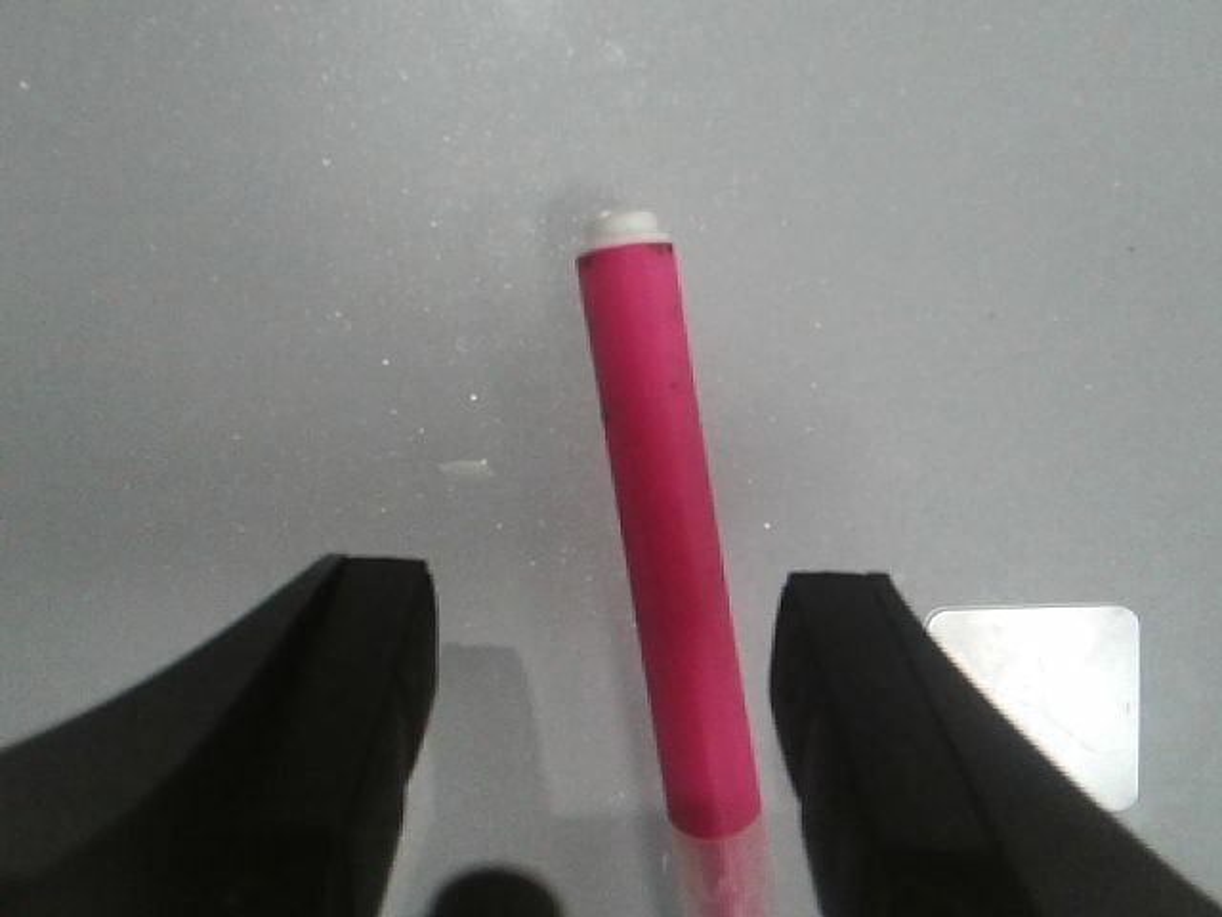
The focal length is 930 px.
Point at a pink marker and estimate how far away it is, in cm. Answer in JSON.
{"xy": [631, 266], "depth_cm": 13.8}
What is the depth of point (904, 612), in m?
0.102
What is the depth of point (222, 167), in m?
0.155
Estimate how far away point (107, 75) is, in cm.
15.5
